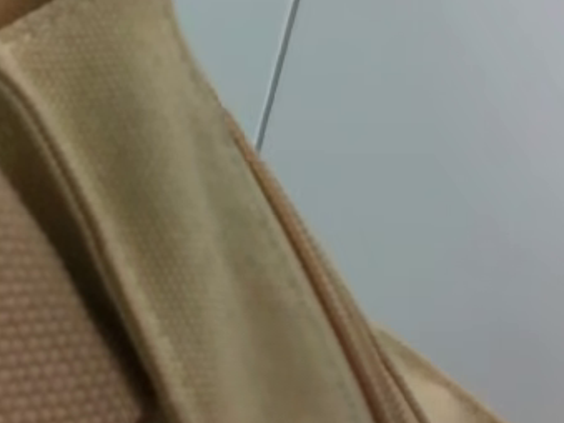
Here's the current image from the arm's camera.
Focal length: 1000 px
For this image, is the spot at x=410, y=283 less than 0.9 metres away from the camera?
yes
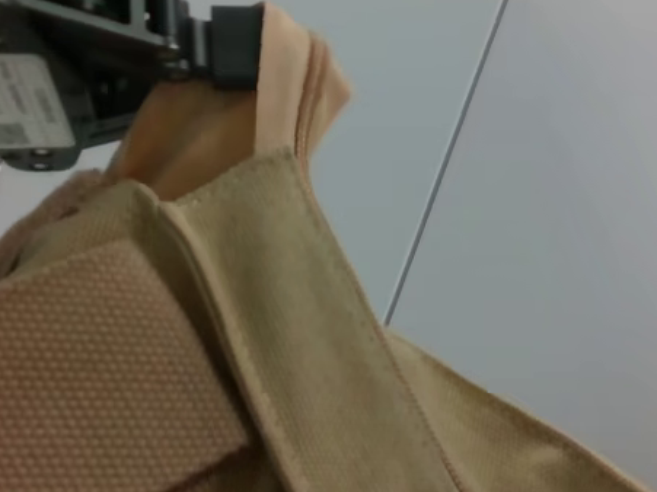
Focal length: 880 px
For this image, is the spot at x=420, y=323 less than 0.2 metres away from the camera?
no
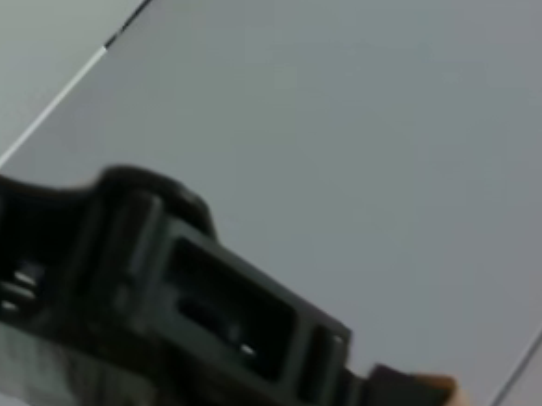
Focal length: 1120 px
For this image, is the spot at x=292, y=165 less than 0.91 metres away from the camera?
yes
